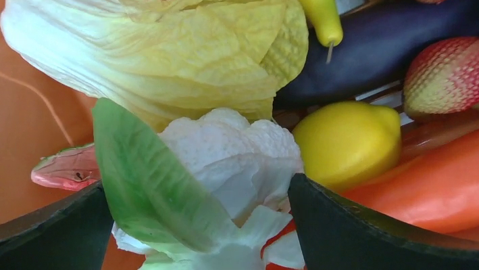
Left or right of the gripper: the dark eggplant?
right
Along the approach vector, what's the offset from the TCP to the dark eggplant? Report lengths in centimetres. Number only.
7
